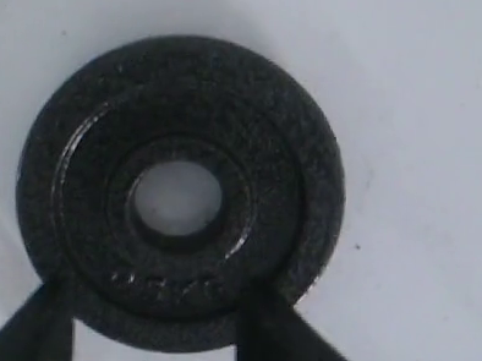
How far ahead along the tool axis is the black plate at pixel (259, 137) from the TCP?
Options: 56 millimetres | 91 millimetres
Answer: 56 millimetres
How far ahead along the tool axis is the white tray at pixel (406, 28) from the TCP?
Options: 69 millimetres | 34 millimetres | 137 millimetres | 17 millimetres
Answer: 69 millimetres
In the camera's picture, would you move the gripper up or down to point at the black plate at pixel (259, 137)?
Options: up | down
Answer: up
right of the claw: the white tray at pixel (406, 28)?
Options: Yes | No
Answer: Yes
How far left or right of the fingertips is the black plate at pixel (259, 137)?
Options: right: 29 millimetres | left: 29 millimetres
Answer: right: 29 millimetres
